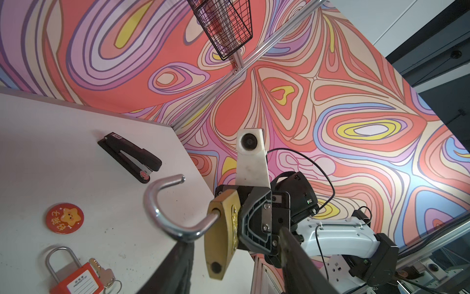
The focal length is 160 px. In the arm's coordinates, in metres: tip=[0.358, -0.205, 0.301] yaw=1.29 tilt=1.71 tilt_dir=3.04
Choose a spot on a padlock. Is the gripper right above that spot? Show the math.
Padlock: pixel (223, 229)
Going straight down, the gripper lands: below the picture
Error right in the picture ≈ 0.000 m
Error up in the picture ≈ 0.015 m
Picture right, in the arm's axes = (cos(yaw), sin(yaw)) = (cos(1.29), sin(1.29)) = (0.277, 0.961)
Picture up, in the arm's axes = (-sin(yaw), cos(yaw)) = (-0.961, 0.277)
Move = error right × picture right + error up × picture up = 0.000 × (0.277, 0.961) + 0.015 × (-0.961, 0.277) = (-0.014, 0.004) m
Goal = tip + move = (0.358, -0.205) + (-0.014, 0.004) = (0.344, -0.201) m
Distance to move = √((-0.014)² + 0.004²) = 0.015 m
Lined up (within 0.02 m)? 0.015 < 0.02, so yes
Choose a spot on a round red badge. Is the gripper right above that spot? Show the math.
Round red badge: pixel (65, 217)
Going straight down, the gripper lands: below the picture
Error right in the picture ≈ -0.093 m
Error up in the picture ≈ 0.160 m
Picture right, in the arm's axes = (cos(yaw), sin(yaw)) = (cos(1.29), sin(1.29)) = (0.277, 0.961)
Picture up, in the arm's axes = (-sin(yaw), cos(yaw)) = (-0.961, 0.277)
Move = error right × picture right + error up × picture up = -0.093 × (0.277, 0.961) + 0.160 × (-0.961, 0.277) = (-0.180, -0.045) m
Goal = tip + move = (0.358, -0.205) + (-0.180, -0.045) = (0.178, -0.250) m
Distance to move = √((-0.180)² + (-0.045)²) = 0.186 m
Lined up (within 0.02 m)? 0.186 ≥ 0.02, so no
